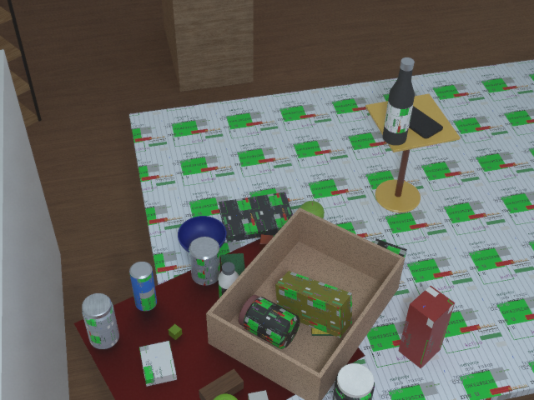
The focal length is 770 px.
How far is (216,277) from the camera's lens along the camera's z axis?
6.372 ft

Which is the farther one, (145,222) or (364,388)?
(145,222)

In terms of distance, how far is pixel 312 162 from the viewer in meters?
2.273

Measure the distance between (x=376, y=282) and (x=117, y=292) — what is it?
1.097 metres

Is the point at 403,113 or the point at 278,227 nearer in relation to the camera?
the point at 403,113

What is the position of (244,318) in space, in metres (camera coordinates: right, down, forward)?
(-0.054, 0.278, 1.804)

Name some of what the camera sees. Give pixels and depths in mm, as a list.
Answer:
- jar (100, 321): 1729 mm
- bottle (400, 106): 1824 mm

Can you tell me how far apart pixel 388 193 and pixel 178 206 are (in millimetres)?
591

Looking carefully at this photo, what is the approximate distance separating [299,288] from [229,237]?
32.0cm

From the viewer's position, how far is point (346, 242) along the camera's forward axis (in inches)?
76.42

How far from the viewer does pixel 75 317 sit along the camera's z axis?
8.591 feet

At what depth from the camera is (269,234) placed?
206.6 centimetres

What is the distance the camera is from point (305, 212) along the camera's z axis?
1964mm

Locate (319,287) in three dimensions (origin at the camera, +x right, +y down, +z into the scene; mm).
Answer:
(121, 204, 1792)

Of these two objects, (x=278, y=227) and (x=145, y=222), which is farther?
(x=145, y=222)

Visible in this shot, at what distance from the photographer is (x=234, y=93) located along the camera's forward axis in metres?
3.488

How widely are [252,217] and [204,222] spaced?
0.428 ft

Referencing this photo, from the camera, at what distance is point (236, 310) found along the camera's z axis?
1871mm
